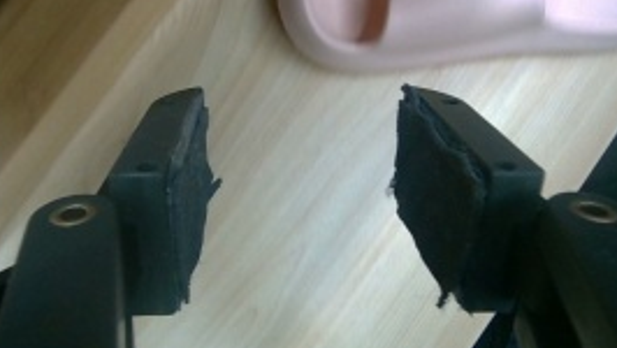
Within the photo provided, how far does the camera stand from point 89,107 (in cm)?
29.1

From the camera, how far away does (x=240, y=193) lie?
1.011ft

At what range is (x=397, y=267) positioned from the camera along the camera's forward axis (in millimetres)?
324

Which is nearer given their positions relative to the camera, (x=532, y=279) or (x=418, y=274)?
(x=532, y=279)

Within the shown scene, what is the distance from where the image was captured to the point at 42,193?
29.1 centimetres

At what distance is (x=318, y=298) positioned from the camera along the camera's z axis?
0.317 m

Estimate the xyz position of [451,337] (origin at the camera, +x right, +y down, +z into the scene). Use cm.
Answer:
(8.9, 10.2, 33.0)

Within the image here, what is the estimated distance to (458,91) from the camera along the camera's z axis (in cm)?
32.7

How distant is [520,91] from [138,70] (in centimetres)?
24.3

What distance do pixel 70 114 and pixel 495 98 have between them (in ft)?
0.870

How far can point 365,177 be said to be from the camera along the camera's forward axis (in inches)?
12.58

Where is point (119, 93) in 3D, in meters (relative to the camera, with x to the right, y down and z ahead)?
(-0.115, -0.048, 0.295)

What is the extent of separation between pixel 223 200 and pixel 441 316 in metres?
0.155

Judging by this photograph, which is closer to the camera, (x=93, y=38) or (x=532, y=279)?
(x=532, y=279)

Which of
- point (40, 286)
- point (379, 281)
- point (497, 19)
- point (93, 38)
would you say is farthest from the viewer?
point (379, 281)

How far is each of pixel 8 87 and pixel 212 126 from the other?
4.84 inches

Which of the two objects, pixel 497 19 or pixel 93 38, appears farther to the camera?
pixel 93 38

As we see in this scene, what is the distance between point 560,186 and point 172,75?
257 millimetres

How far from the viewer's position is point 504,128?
0.332 meters

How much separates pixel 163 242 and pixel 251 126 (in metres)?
0.230

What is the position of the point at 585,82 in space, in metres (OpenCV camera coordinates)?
(0.181, -0.061, 0.339)

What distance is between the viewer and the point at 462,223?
0.087 meters

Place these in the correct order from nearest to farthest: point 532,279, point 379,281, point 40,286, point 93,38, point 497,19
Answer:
point 40,286, point 532,279, point 497,19, point 93,38, point 379,281
